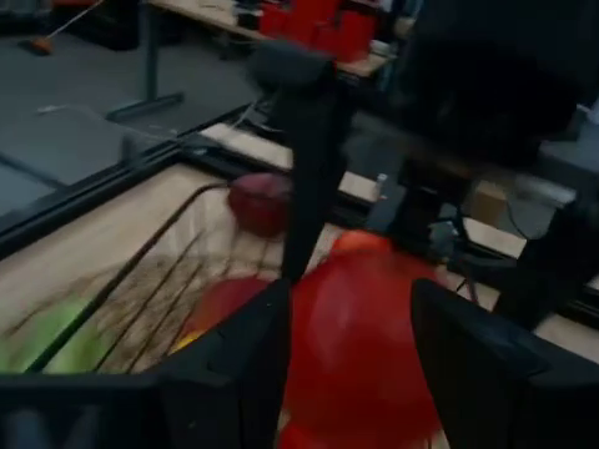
Which one is less deep in the scene, the held apple at (355, 337) or the spot at pixel (28, 70)?
Answer:
The held apple at (355, 337)
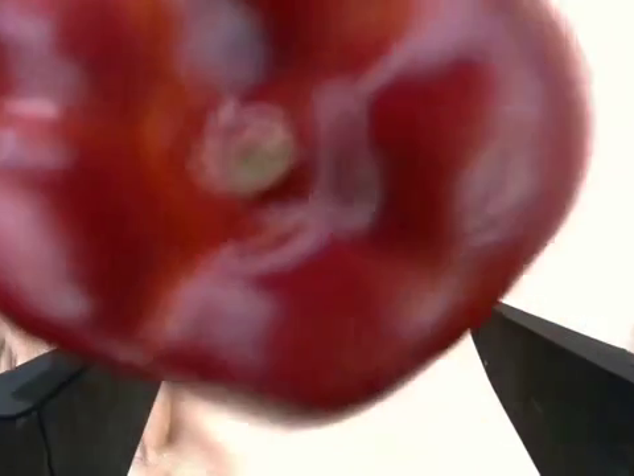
Which one is less deep in the scene, the spot at pixel (585, 382) or the spot at pixel (161, 456)?
Answer:
The spot at pixel (585, 382)
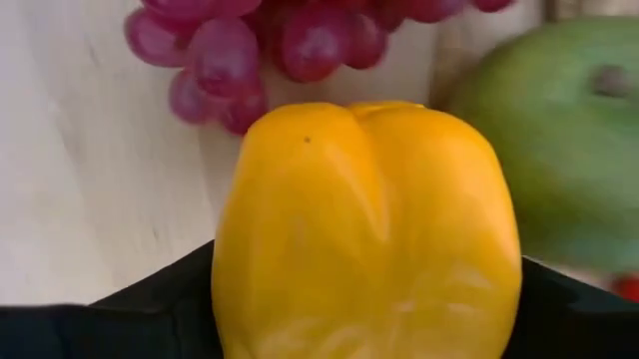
Which one is less deep in the scene, the spot at pixel (403, 55) or the yellow pepper at (364, 229)?
Answer:
The yellow pepper at (364, 229)
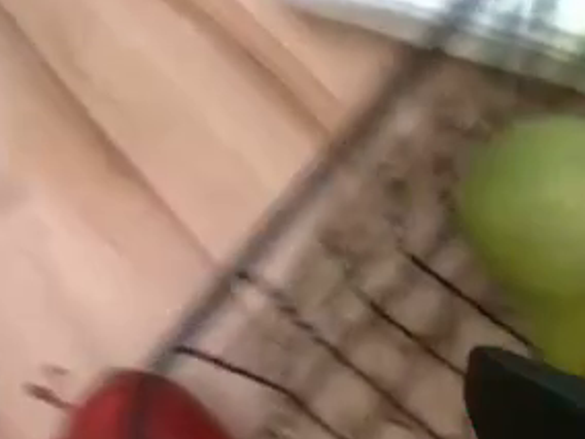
Which one is less deep in the scene, the spot at pixel (474, 167) or the spot at pixel (318, 116)?
Answer:
The spot at pixel (474, 167)
